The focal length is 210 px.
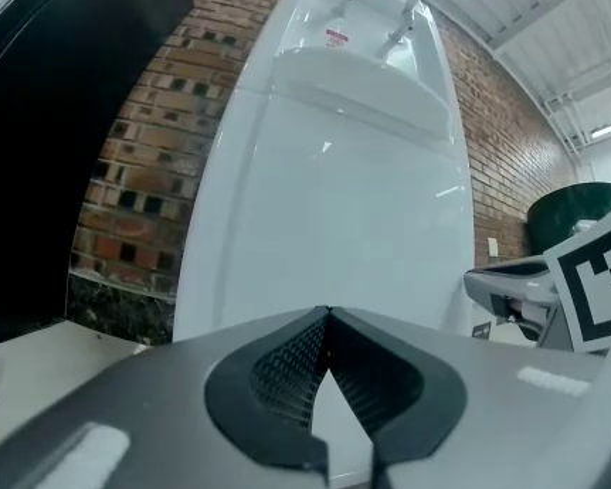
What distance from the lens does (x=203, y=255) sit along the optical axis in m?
0.145

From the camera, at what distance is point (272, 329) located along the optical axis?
0.090 m

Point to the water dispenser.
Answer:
(339, 206)

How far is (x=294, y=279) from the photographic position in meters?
0.165

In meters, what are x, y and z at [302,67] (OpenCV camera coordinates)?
(-0.006, -0.162, 0.157)

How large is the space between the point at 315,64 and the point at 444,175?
7.24 inches

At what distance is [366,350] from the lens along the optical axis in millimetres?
84

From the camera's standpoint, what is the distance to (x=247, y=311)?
0.523 feet

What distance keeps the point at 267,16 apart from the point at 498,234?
4.846 ft

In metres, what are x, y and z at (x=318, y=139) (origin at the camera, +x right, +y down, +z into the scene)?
(0.010, -0.089, 0.168)

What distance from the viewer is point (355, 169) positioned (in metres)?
0.177

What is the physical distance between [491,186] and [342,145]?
47.66 inches

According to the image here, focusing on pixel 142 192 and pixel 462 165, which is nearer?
pixel 462 165

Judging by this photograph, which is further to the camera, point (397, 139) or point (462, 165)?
point (462, 165)

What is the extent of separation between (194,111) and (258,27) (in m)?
0.435

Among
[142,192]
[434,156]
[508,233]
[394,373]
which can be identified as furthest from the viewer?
[508,233]

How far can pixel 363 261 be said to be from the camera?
0.179 metres

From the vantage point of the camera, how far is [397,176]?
0.617ft
